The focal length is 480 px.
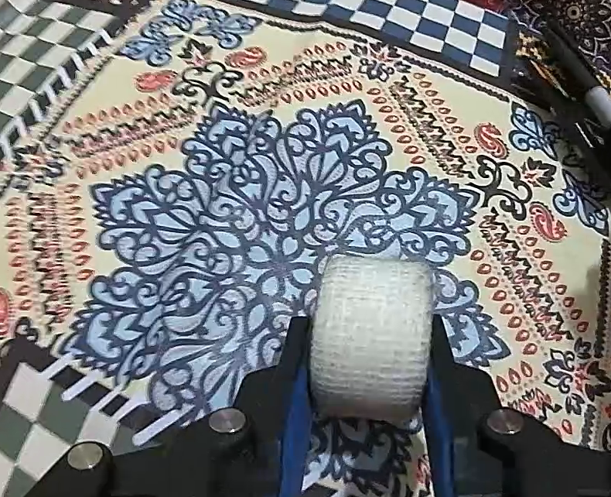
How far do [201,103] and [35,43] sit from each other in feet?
0.328

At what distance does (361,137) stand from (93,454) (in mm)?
137

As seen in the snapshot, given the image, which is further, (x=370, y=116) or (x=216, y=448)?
(x=370, y=116)

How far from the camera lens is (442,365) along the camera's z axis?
0.094 metres

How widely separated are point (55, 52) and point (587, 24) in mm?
333

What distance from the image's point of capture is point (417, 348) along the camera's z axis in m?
0.094

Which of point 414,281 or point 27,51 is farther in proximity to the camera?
point 27,51

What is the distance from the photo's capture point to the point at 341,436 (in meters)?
0.122

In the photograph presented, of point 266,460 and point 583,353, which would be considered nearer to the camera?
point 266,460

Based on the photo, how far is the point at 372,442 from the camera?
122 mm

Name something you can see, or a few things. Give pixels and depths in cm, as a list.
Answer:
- white gauze roll (370, 331): 9.4 cm
- patterned bedspread (135, 115): 16.7 cm

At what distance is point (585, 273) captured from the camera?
0.491ft

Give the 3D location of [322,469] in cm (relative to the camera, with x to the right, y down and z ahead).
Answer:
(0.3, 5.9, 11.7)

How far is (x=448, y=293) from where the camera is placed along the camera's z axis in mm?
143

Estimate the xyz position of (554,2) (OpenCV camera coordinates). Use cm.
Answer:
(17.1, -17.2, 26.6)

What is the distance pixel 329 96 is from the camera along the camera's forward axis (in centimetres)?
17.7

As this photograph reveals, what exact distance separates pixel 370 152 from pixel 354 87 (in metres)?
0.033

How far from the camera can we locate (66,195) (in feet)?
0.490
